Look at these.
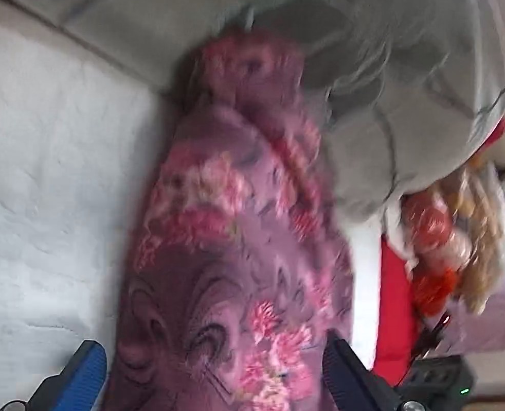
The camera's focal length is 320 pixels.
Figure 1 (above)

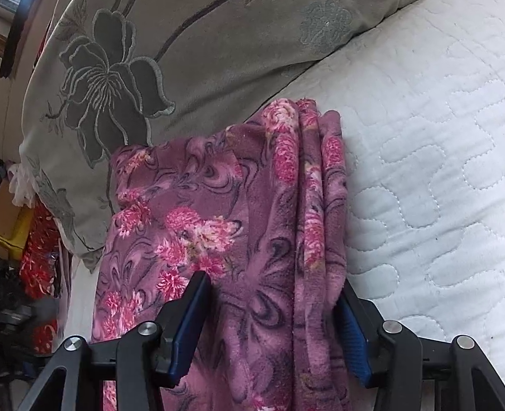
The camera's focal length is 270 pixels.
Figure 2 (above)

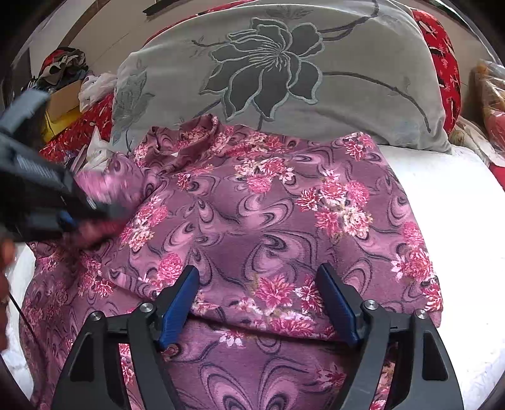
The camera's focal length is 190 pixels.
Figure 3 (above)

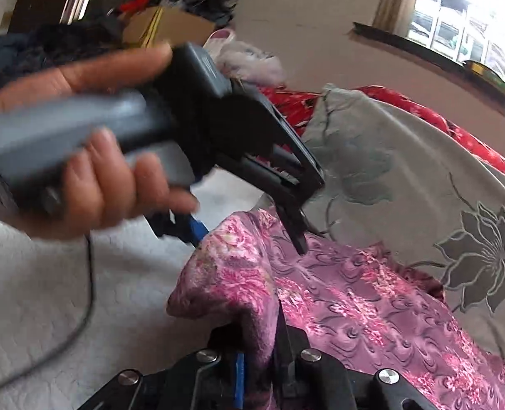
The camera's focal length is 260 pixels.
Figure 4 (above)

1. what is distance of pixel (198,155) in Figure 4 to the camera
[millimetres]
133 mm.
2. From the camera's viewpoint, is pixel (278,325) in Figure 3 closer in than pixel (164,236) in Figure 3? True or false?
True.
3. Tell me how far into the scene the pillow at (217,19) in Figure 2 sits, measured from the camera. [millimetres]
165 mm.
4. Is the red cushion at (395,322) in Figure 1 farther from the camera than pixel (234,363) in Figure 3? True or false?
True.
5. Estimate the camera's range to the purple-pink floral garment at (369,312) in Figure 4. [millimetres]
206 mm.
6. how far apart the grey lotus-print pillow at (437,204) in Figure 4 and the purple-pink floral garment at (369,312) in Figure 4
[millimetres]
193 mm.
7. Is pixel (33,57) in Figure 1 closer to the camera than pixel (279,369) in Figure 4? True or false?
False.
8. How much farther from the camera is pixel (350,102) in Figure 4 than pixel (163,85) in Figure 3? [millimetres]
147 mm.
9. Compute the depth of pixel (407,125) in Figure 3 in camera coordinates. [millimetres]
179 mm.
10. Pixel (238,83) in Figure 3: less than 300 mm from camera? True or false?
True.
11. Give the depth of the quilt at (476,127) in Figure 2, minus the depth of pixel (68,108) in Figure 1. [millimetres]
-38 mm.
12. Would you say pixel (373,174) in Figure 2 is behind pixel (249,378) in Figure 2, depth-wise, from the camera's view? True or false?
True.
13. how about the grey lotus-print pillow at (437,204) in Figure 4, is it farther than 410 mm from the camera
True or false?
False.
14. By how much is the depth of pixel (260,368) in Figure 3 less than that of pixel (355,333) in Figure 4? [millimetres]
96 mm.
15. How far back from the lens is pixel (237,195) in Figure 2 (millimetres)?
150 mm.
